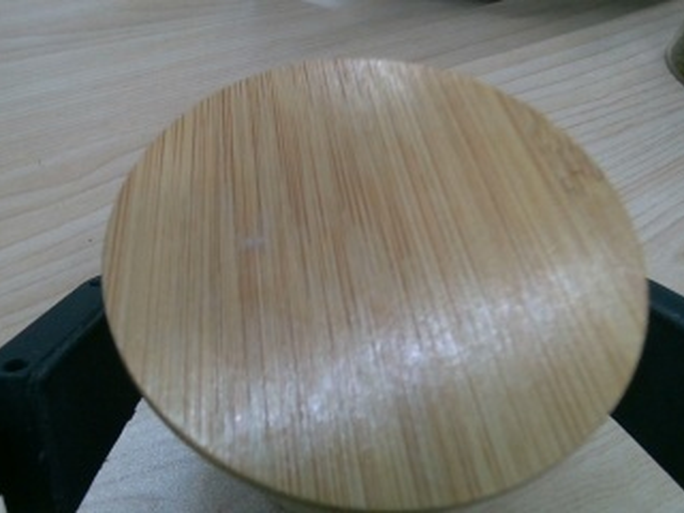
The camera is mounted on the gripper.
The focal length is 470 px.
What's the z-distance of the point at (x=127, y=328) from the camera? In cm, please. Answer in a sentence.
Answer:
In this image, the depth of the point at (x=127, y=328) is roughly 4.6 centimetres.
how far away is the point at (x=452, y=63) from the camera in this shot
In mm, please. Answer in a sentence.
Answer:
Measured from the camera, the point at (x=452, y=63) is 198 millimetres away.
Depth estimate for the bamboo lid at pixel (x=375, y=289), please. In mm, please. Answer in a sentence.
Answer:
Measured from the camera, the bamboo lid at pixel (x=375, y=289) is 49 millimetres away.
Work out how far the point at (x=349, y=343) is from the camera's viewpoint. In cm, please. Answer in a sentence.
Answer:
The estimated depth of the point at (x=349, y=343) from the camera is 4.6 centimetres.
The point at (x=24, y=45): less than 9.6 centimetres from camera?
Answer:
no
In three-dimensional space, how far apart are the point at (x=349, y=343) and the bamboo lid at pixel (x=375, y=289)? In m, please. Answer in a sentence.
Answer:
In the real scene, the point at (x=349, y=343) and the bamboo lid at pixel (x=375, y=289) are separated by 0.007 metres, point to point.
